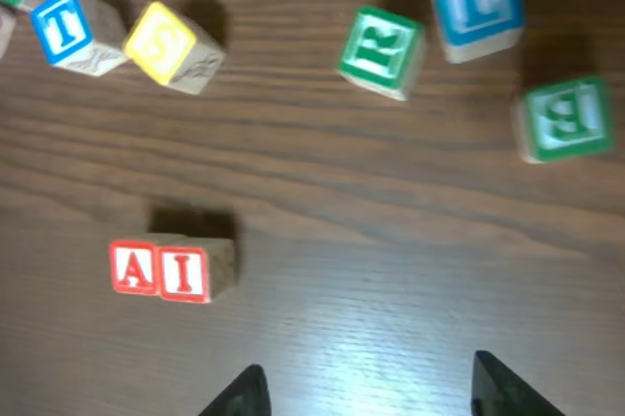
### up or down, tool frame, gripper line to the cube at x=173, y=51, how far
(Unit: cm)
The gripper's vertical error to the cube at x=173, y=51, expressed in its own frame, is 6.7cm up.

### Give the along-axis distance from the fingertip plane to the cube at x=173, y=51. (Unit: cm)
Along the tool axis, the cube at x=173, y=51 sits beyond the tool tip by 15.6cm.

### gripper to the cube at x=173, y=51: go left or go right?
Aligning the TCP with the cube at x=173, y=51 requires a shift to the left.

